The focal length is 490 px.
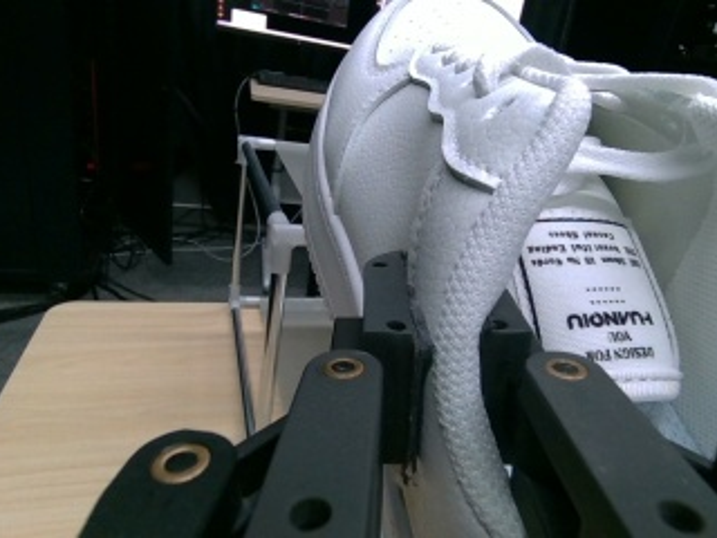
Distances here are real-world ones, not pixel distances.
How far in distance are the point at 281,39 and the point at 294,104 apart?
381 millimetres

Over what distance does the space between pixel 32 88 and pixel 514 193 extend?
5.575ft

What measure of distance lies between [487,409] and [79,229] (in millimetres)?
1770

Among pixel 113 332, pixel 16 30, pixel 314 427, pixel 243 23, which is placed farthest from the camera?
pixel 243 23

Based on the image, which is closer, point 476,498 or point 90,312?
point 476,498

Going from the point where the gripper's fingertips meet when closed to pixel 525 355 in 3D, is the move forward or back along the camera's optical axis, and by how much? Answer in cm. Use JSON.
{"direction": "back", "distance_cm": 3.4}

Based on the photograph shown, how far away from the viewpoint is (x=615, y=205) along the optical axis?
0.433 ft

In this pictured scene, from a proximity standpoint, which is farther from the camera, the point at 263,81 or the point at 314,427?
the point at 263,81

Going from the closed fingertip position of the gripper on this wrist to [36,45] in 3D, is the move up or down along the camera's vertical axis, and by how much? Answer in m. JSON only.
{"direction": "up", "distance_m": 0.619}

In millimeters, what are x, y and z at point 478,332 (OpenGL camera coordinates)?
(20, -11, -81)

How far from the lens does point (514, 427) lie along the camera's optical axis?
0.255 feet

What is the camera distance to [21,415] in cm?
37.6

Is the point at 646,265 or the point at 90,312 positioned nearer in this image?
the point at 646,265

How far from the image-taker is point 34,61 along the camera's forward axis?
1381mm

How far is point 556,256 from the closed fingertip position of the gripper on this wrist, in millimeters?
35

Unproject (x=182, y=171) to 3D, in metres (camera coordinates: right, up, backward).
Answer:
(-0.806, 0.449, -2.279)

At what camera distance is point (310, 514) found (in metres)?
0.050

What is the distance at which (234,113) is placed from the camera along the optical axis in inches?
81.15

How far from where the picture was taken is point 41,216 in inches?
60.60

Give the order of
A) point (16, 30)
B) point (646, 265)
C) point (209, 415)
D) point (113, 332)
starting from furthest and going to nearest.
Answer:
point (16, 30), point (113, 332), point (209, 415), point (646, 265)

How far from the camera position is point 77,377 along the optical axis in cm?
42.2

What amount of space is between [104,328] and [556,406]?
1.677 feet

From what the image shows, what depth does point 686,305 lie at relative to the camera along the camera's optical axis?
0.117 meters

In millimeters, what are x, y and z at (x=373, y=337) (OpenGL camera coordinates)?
(3, -11, -80)

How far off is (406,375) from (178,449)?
0.037 metres

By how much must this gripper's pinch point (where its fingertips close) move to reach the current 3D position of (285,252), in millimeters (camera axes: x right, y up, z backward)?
(-55, 17, -160)

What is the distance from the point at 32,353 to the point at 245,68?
5.937ft
